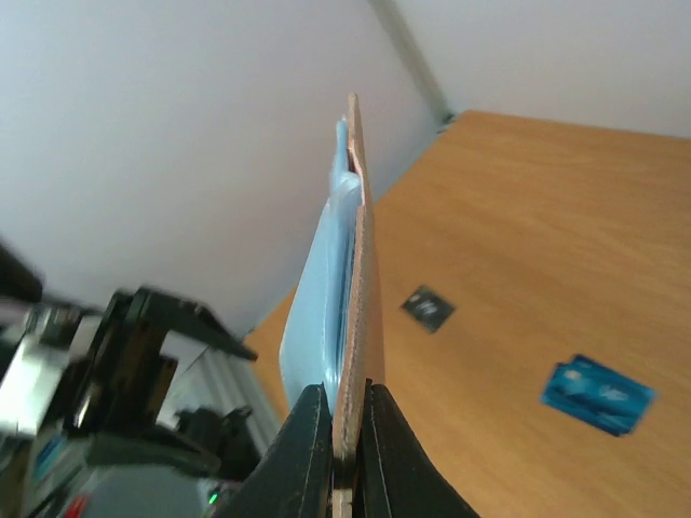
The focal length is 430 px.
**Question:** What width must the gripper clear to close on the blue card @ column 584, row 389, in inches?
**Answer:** 2.5 in

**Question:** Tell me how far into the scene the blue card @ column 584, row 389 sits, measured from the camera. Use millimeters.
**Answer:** 461 mm

